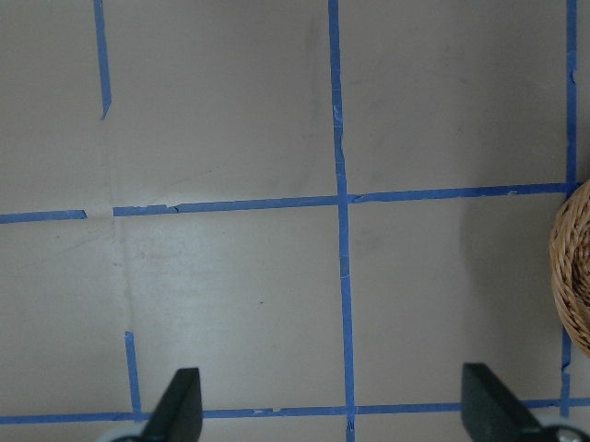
How far must the end effector travel sideways and vertically to aim directly at the basket located at [570, 234] (cm)? Number only. Count right and up as positive.
(22.7, 2.2)

tcp to the basket located at [570, 234] along the approach axis, how far
Use cm. Number only.
21.9

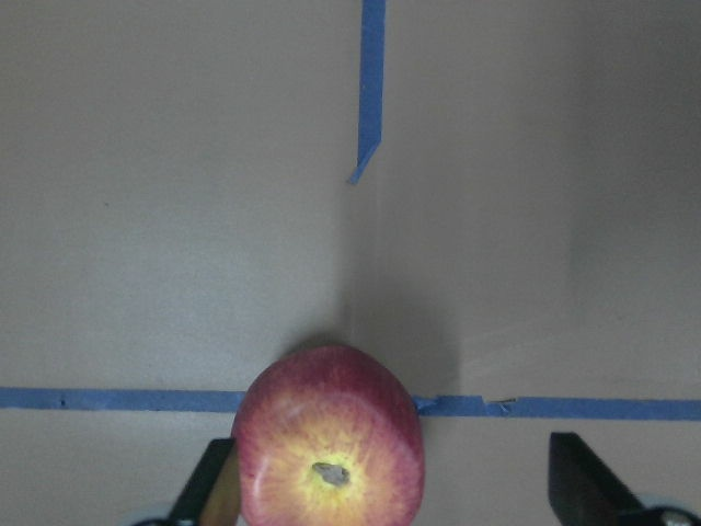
How far must the end effector travel sideways and vertically to aim directly at the apple located at [326, 427] (cm)? Number only. Use signs: + is right and up.
(-2.0, 0.3)

tcp to the apple located at [326, 427] along the approach axis, how far
Use cm. Number only.
0.7

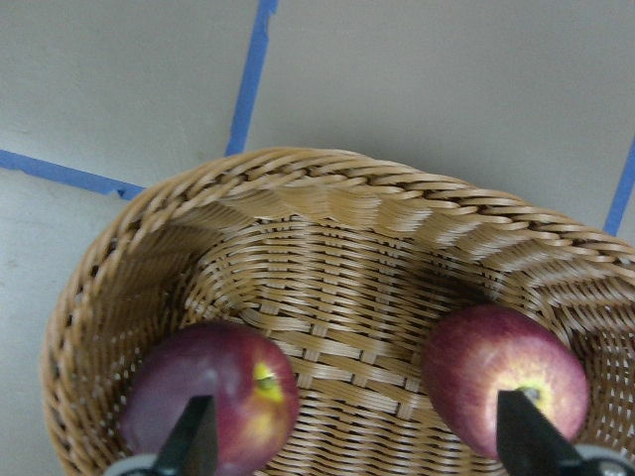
How far must the end effector travel sideways and vertically to aim directly at the basket located at [338, 252] (cm)? Number only. Count right and up as positive.
(-0.1, 3.8)

tcp to the basket located at [338, 252] along the approach axis, how far
Use cm. Number only.
10.7

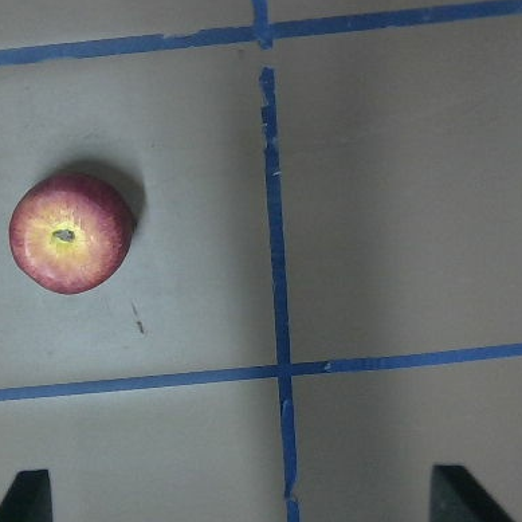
How far must the end effector travel sideways and vertically to aim directly at the apple located at [73, 222] (cm)? Number only. Count right and up as positive.
(-8.3, 5.4)

tcp to the apple located at [73, 222] along the approach axis, how far
Use cm. Number only.
21.5

